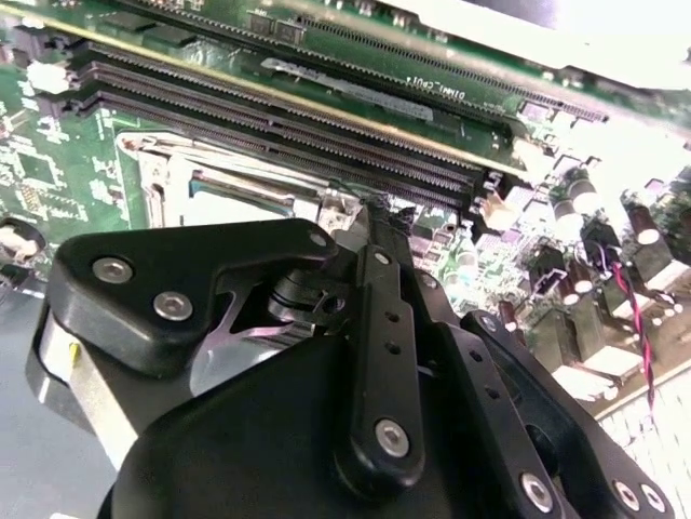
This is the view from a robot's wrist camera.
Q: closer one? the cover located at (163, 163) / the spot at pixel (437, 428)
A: spot at pixel (437, 428)
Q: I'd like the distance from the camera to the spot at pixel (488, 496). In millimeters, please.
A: 64
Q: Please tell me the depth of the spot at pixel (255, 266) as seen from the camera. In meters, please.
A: 0.095
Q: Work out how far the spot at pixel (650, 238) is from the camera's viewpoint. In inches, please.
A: 5.5
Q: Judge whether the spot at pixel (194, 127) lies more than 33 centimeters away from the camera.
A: No
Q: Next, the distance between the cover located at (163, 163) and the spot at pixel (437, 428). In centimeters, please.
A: 13.4
